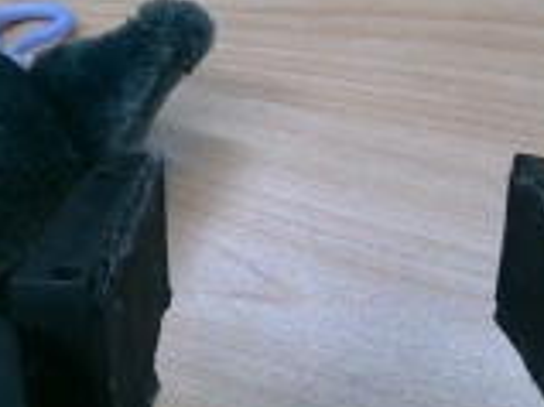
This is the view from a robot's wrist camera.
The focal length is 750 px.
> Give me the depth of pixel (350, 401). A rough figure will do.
Close to 137 millimetres.
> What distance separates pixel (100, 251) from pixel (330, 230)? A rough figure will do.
I get 88 millimetres.
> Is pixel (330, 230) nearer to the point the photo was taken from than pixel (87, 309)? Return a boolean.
false
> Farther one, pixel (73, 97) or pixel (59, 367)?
Pixel (73, 97).
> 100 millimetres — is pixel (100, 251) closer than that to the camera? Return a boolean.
true
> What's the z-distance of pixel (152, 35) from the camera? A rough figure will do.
146 millimetres or so.
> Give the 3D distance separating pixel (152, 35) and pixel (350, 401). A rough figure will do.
About 79 millimetres, straight-line.
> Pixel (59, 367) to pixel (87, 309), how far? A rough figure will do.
About 7 millimetres apart.
